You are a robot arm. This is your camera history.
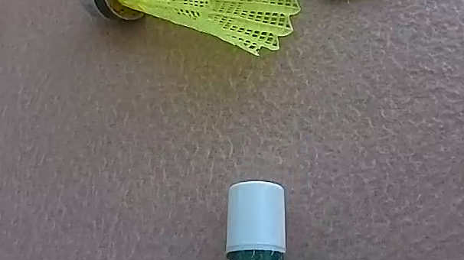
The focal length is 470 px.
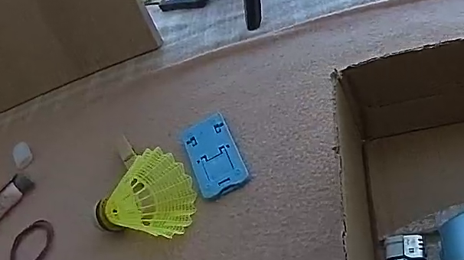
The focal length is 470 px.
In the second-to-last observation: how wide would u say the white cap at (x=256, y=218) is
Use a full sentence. The real width of the white cap at (x=256, y=218) is roughly 1.5cm.
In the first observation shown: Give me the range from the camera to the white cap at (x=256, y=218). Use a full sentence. The distance from the camera to the white cap at (x=256, y=218) is 11.9cm.
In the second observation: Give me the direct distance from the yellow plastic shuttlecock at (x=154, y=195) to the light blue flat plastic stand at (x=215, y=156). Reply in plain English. Straight-line distance, the yellow plastic shuttlecock at (x=154, y=195) to the light blue flat plastic stand at (x=215, y=156): 6.0cm.
